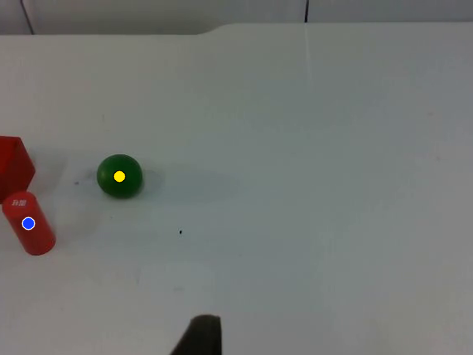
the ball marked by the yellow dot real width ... 45 mm
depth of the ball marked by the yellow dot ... 499 mm
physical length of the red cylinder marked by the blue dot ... 65 mm
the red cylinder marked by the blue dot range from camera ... 442 mm
